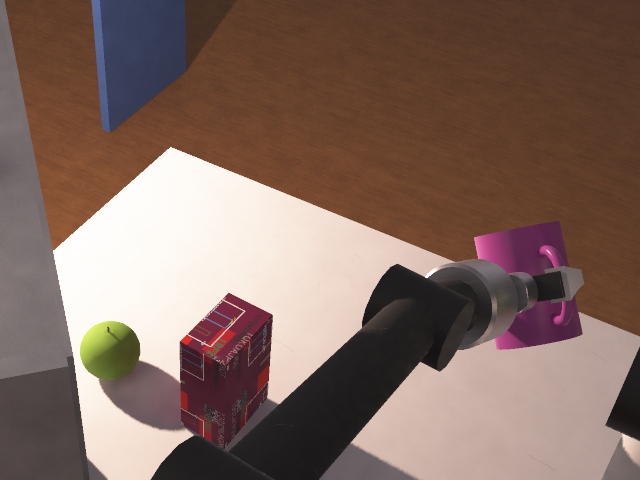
Prompt: Given 0.77 m, is the box at pixel column 225, row 369 nearer the camera than that?
Response: No.

Prompt: In this picture, how far from the camera is pixel column 184, row 349?
Response: 1.145 m.

Prompt: What's the camera's distance to pixel column 532, row 249?
Response: 0.944 m.

